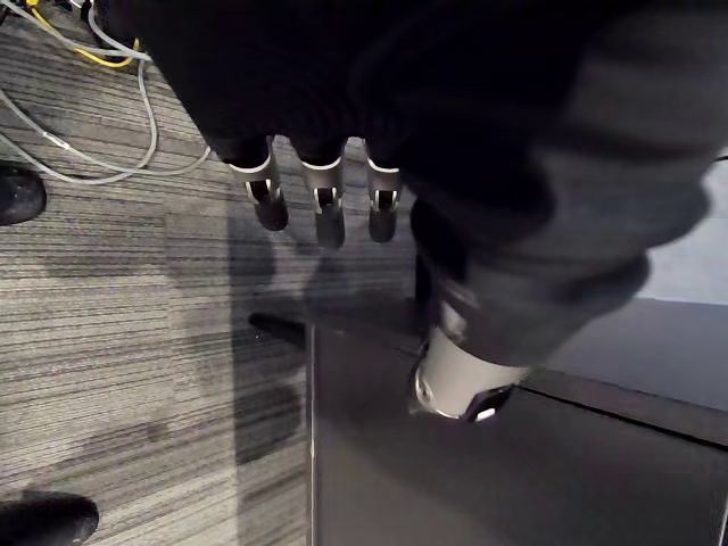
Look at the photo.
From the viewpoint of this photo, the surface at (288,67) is 6.0 cm away.
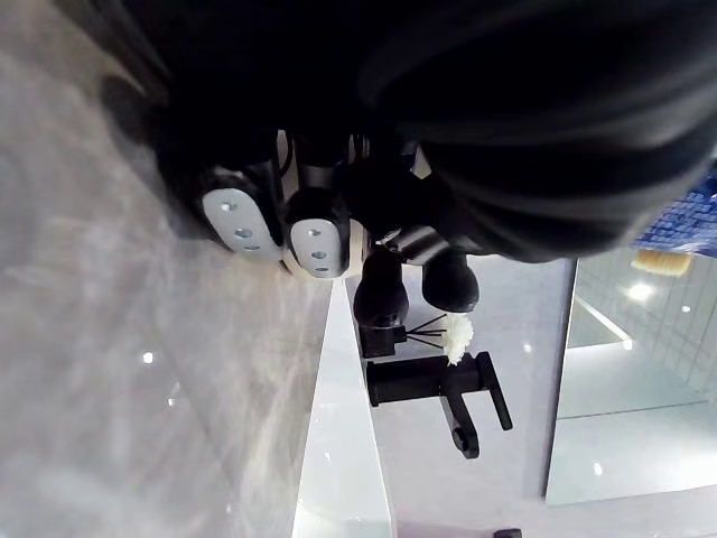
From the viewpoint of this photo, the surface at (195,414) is 7.7 cm away.
